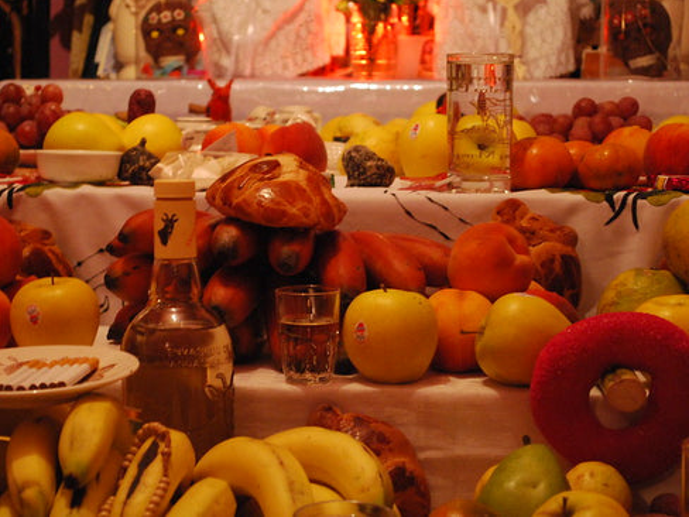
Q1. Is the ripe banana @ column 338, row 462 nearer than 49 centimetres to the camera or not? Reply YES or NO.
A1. NO.

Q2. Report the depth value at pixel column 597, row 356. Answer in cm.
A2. 129.5 centimetres.

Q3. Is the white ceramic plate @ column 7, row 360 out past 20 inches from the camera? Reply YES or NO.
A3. YES.

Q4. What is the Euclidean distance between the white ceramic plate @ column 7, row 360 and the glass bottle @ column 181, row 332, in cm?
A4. 13.6 centimetres.

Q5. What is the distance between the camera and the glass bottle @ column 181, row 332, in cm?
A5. 126.1 centimetres.

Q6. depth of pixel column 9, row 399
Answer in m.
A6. 1.129 metres.

